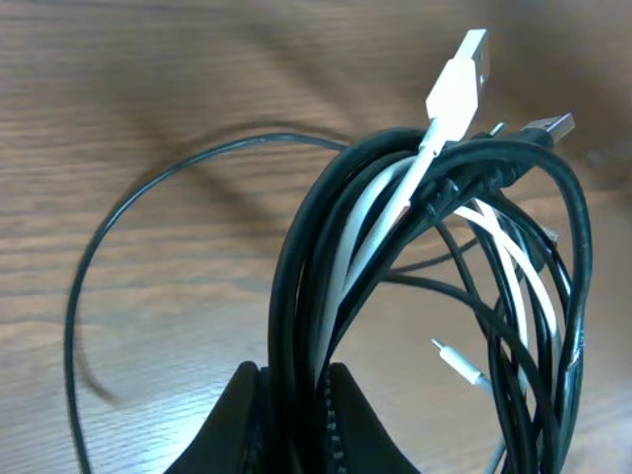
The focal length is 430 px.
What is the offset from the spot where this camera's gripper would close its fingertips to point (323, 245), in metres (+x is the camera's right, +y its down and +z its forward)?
(0.007, -0.032, -0.004)

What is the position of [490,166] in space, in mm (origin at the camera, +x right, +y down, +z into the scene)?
(45, -18, 114)

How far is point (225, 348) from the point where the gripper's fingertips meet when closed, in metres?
0.179

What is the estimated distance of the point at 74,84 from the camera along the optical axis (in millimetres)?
250

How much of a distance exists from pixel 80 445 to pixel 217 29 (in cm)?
26.9

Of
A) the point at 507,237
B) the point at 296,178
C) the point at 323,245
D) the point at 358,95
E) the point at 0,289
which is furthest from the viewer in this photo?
the point at 358,95

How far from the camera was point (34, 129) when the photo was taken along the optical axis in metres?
0.241

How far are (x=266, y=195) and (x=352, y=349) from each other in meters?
0.118

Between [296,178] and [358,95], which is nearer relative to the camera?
[296,178]

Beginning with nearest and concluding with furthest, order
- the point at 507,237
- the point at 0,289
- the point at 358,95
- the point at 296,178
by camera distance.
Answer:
the point at 507,237 → the point at 0,289 → the point at 296,178 → the point at 358,95

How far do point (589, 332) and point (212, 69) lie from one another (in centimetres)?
35.2

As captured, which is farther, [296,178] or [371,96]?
[371,96]

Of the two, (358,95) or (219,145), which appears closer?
(219,145)

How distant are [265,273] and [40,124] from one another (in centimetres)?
16.1

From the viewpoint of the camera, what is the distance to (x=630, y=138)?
1.273ft

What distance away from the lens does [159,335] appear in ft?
0.827

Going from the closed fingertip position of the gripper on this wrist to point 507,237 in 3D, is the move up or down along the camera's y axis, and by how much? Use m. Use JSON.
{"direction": "up", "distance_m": 0.034}

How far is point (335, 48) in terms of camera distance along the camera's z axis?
307 mm

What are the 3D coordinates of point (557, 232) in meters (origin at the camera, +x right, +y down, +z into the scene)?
(0.194, -0.004, 0.351)

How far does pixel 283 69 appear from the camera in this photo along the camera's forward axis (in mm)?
293

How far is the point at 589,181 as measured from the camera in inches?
14.51

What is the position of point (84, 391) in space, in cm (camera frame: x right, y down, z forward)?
(-13.2, 8.8, 23.7)

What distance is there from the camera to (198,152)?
0.269 m

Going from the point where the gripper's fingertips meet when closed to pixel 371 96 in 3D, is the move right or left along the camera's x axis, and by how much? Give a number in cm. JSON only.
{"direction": "right", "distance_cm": 4.6}

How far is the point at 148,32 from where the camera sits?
267 millimetres

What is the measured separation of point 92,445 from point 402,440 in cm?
19.6
